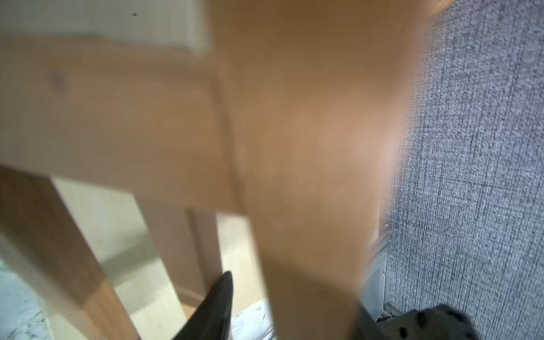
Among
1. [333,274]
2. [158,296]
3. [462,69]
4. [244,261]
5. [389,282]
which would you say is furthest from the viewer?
[389,282]

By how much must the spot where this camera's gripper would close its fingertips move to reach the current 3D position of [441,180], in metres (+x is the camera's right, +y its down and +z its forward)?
(0.355, -0.035, 0.317)

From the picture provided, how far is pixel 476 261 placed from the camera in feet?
1.277

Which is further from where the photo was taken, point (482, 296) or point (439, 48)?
point (482, 296)

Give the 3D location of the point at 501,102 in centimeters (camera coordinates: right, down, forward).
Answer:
(38.0, -11.4, 32.2)

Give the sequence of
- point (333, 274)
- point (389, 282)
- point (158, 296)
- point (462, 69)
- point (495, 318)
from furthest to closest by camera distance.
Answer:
point (389, 282) > point (495, 318) > point (462, 69) > point (158, 296) > point (333, 274)

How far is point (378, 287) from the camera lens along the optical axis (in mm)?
564

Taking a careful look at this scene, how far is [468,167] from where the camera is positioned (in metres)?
0.375

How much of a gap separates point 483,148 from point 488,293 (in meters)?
0.283

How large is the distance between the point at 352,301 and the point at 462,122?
45.9 cm

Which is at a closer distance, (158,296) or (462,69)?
(158,296)

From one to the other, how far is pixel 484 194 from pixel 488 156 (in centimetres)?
6.7

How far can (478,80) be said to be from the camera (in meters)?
0.332

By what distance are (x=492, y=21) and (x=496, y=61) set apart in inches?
2.28

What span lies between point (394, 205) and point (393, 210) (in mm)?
13

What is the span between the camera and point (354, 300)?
0.253 ft

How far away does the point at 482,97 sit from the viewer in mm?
336

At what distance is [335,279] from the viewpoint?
0.117 meters

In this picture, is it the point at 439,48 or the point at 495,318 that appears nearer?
the point at 439,48

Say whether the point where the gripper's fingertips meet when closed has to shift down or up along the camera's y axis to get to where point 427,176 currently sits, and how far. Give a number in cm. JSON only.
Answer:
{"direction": "up", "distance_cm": 4.5}

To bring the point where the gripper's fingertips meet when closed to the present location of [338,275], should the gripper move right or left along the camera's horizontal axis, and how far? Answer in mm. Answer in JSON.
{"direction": "right", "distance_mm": 40}

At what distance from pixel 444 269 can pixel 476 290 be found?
0.057 meters

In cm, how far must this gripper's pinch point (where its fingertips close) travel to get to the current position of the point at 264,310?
27.3

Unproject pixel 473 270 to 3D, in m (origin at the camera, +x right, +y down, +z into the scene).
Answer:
(0.411, 0.191, 0.398)

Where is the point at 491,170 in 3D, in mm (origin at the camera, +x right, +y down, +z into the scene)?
(395, -6, 351)

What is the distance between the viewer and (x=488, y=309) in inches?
15.59

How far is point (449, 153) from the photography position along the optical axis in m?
0.392
